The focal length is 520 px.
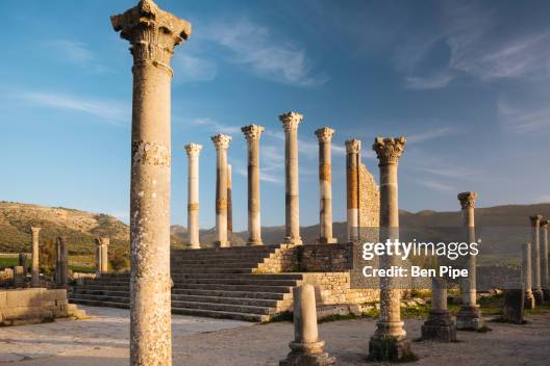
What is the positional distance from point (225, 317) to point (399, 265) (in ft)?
24.5

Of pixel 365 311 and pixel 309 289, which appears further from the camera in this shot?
pixel 365 311

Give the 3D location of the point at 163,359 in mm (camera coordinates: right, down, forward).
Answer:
(-1280, 2022, 6008)

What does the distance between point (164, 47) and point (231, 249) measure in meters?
19.3

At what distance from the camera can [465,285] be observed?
16.0 metres

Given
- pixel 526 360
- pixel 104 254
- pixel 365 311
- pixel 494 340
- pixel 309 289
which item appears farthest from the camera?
pixel 104 254

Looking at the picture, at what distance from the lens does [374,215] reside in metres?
29.5

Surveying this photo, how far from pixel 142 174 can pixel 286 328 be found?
9.76m

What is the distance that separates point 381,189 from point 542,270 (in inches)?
925

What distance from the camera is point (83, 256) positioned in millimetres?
66725

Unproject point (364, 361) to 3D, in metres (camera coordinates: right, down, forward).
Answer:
(1.77, 3.55, 10.29)

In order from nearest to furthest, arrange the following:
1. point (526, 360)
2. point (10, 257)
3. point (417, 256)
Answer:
point (526, 360) → point (417, 256) → point (10, 257)

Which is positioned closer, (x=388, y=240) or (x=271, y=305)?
(x=388, y=240)

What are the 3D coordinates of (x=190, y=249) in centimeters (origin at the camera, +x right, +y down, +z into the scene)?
(-461, 360, 2857)

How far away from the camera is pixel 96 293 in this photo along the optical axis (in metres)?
24.3

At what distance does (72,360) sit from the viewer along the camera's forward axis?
1038 centimetres

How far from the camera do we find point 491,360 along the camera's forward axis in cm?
1052

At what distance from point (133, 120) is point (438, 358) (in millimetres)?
7986

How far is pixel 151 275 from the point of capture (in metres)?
6.11

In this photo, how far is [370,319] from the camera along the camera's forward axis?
17.3 meters

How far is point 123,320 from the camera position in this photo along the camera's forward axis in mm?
16622

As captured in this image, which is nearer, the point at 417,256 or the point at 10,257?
the point at 417,256

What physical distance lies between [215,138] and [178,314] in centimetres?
1335
